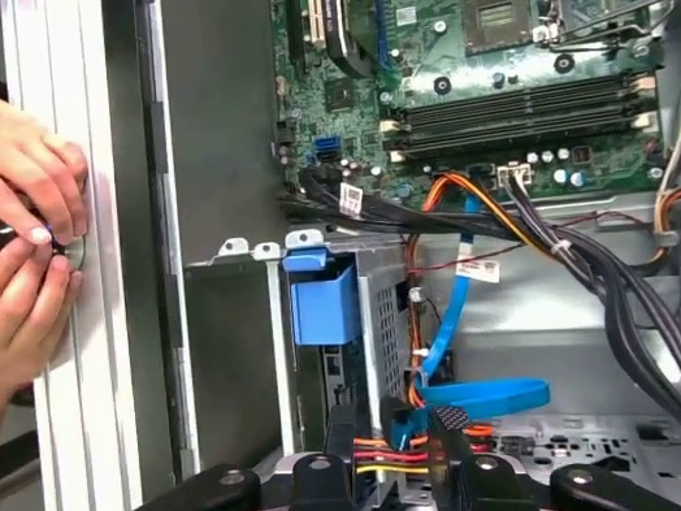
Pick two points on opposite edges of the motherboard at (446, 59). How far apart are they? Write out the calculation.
Actual span ~ 25.4 cm
Edges: (274, 59), (662, 59)
Apparent span = 662 - 274 = 388 px
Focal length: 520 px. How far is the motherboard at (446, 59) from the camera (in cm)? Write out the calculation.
Distance from the camera = focal length * actual span / apparent span = 520 * 25.4 / 388 = 34.0 cm
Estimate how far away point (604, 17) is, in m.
0.294
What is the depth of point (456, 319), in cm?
28.6
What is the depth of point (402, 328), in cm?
27.3
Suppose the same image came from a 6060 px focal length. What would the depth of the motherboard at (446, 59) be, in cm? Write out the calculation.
Distance from the camera = focal length * actual span / apparent span = 6060 * 25.4 / 388 = 396.7 cm
